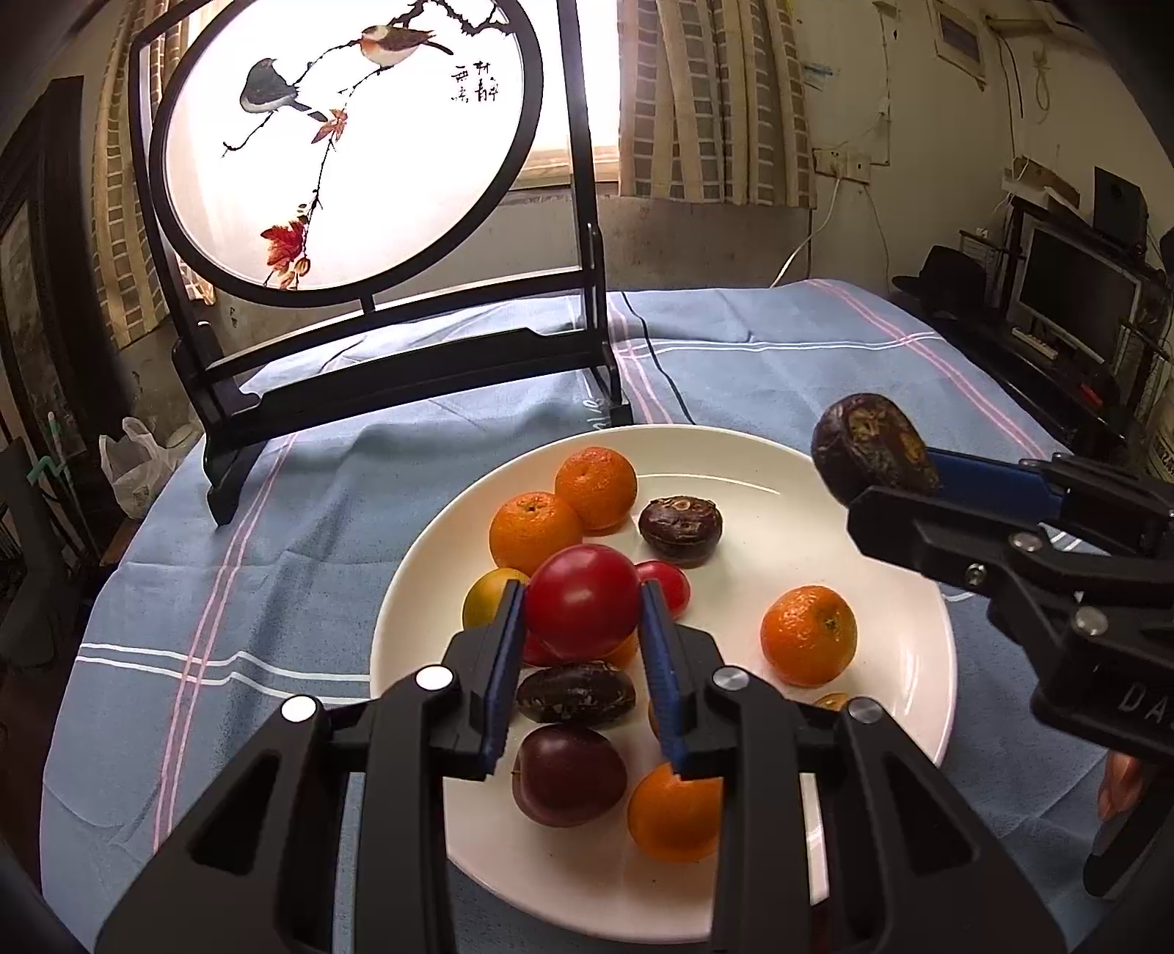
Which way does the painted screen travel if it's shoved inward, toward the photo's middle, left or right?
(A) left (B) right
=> B
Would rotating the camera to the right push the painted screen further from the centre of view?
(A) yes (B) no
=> A
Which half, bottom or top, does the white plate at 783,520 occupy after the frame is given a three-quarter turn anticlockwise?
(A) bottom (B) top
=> A
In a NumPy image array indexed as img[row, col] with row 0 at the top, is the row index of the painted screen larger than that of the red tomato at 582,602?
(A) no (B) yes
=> A
